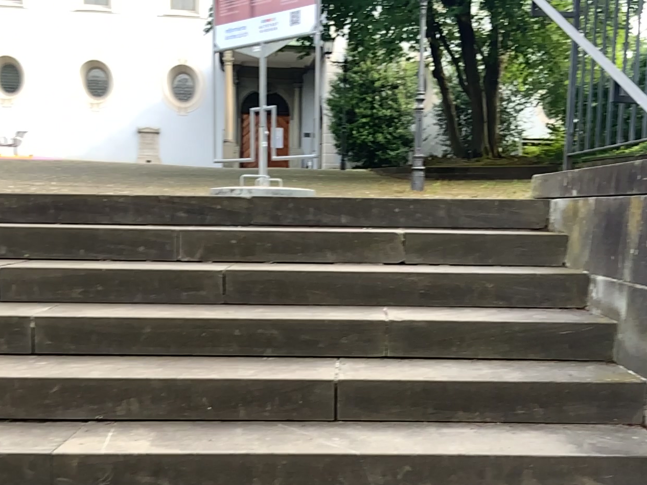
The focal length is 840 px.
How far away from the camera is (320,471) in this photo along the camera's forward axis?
2.39 meters

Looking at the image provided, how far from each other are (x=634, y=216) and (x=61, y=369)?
2.04 m

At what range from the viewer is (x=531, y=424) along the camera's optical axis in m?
2.56

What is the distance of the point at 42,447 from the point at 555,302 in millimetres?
1939

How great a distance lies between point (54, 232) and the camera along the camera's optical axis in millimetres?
3922

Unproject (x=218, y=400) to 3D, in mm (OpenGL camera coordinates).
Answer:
(-341, -513, -2713)

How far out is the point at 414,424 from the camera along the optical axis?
2.56 metres

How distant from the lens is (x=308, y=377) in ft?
9.25

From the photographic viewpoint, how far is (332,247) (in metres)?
3.69

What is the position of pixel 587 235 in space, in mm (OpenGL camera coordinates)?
(1056, 26, -3337)

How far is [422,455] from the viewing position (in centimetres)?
241

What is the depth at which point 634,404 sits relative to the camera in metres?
2.65

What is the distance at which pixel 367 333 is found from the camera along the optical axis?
10.1 ft

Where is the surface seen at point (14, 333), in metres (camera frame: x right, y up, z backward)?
(-1.14, -0.34, -3.12)

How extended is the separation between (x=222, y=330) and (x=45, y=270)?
2.86 feet
